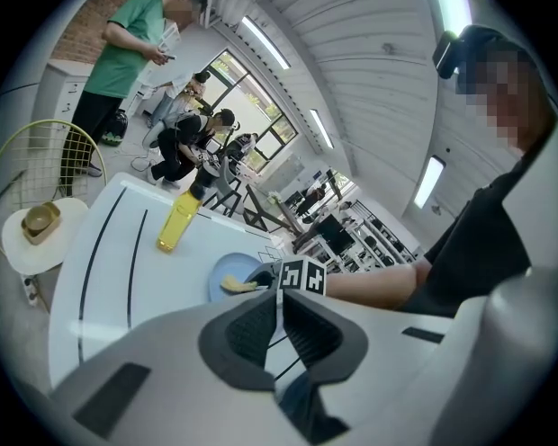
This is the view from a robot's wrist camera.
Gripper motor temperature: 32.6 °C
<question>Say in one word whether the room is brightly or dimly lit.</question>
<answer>Brightly</answer>
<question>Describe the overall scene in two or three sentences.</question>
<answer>A gripper with dark jaws is held over a white table that has a bottle and a plate on it. A person in dark clothing wearing something on their head is close by on the right, and several other people are in the background. The room looks like a workshop or lab, with a sloped white ceiling, strip lights and large windows.</answer>
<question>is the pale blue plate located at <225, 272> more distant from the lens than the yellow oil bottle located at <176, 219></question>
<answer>yes</answer>
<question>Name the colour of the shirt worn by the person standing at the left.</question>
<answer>The shirt is green.</answer>
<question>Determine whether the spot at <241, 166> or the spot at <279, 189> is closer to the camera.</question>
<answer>the spot at <241, 166></answer>
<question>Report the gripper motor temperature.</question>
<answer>32.6 °C</answer>
